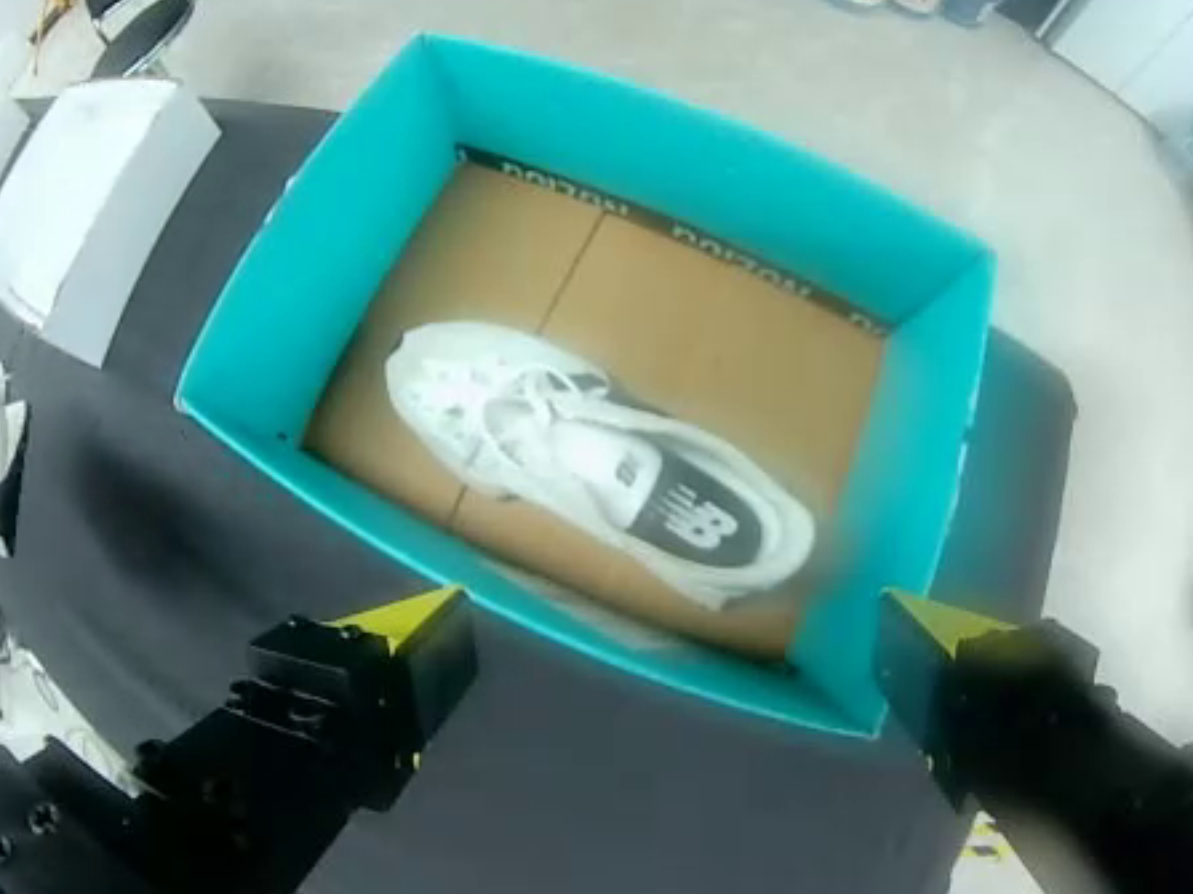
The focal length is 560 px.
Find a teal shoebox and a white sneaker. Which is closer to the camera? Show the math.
Teal shoebox: pixel (796, 214), depth ≈ 35.1 cm
White sneaker: pixel (513, 412), depth ≈ 30.9 cm
Comparison: 30.9 < 35.1
Answer: white sneaker
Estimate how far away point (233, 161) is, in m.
0.418
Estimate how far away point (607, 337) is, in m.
0.415
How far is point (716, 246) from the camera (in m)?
0.426
